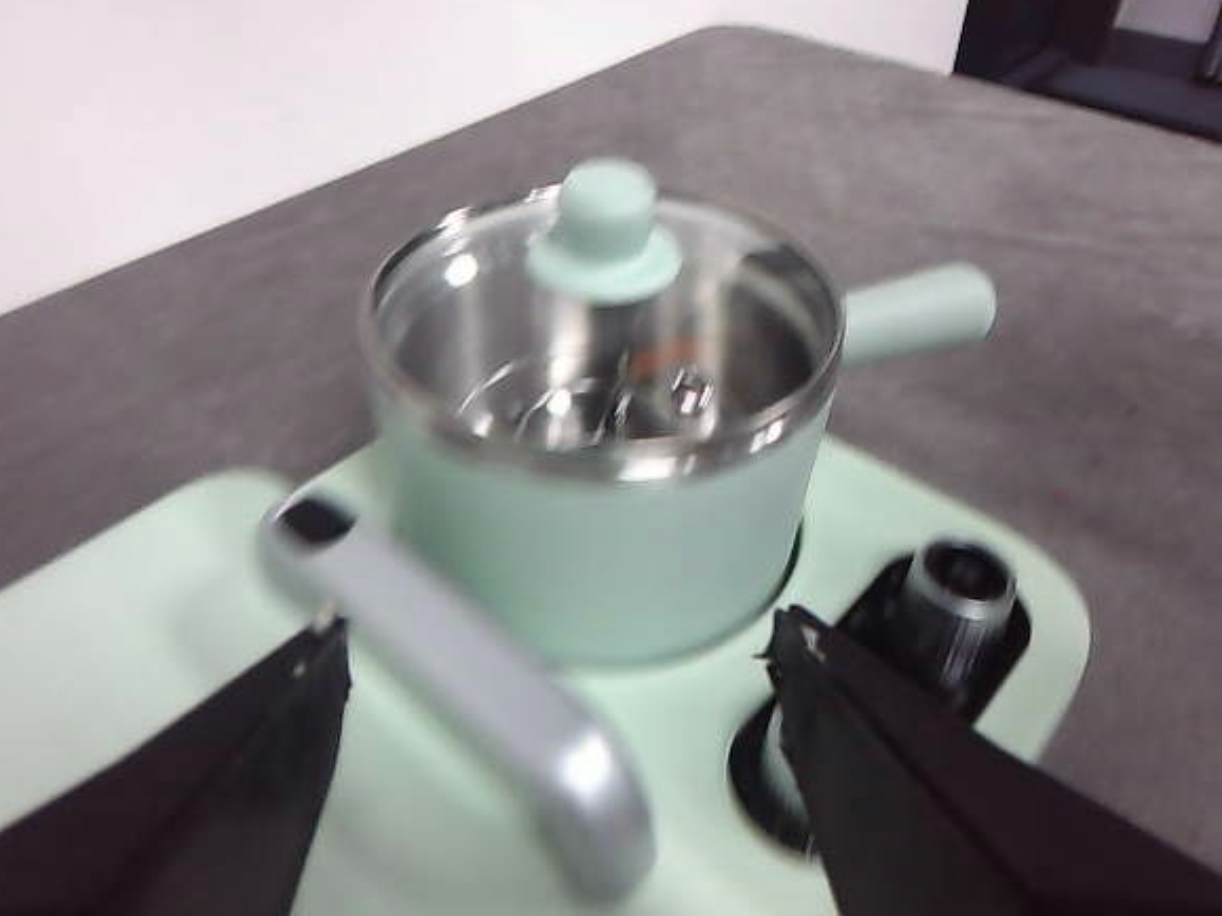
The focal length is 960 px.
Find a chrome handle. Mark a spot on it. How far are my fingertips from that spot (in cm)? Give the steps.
Where the fingertips would meet: pixel (570, 641), depth ≈ 12.3 cm
Chrome handle: pixel (473, 674), depth ≈ 23.2 cm
Ahead = object depth - fingertip depth = 23.2 - 12.3 = 10.9 cm
Right of the fingertips ≈ -2.2 cm
Down from the fingertips ≈ 3.4 cm
Total distance = √(ahead² + right² + down²) = √(10.9² + (-2.2)² + 3.4²) = 11.6 cm
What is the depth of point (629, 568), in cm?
28.4
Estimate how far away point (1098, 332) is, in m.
0.554
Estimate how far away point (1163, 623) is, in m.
0.394
